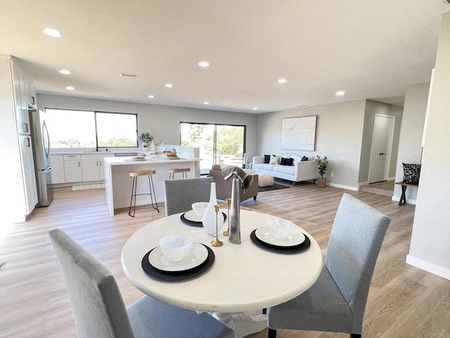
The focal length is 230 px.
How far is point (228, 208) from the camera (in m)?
1.352
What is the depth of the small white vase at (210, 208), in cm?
127.0
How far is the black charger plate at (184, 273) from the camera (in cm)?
93.9
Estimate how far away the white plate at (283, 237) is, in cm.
127.0
